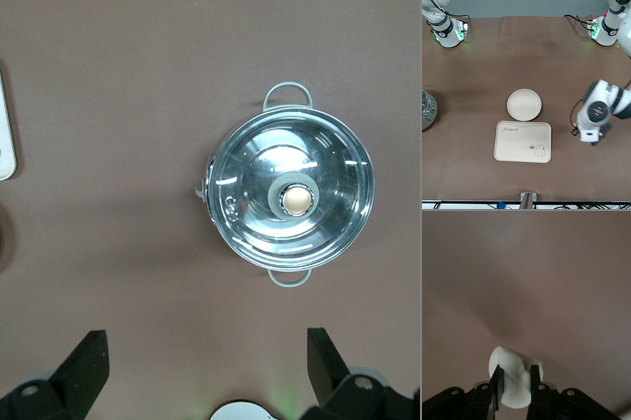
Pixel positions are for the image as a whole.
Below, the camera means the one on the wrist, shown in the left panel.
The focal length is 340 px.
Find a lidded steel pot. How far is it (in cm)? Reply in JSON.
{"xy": [291, 196], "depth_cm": 44.7}
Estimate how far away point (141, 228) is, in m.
0.642
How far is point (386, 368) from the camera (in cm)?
69.4
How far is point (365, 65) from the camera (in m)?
0.575
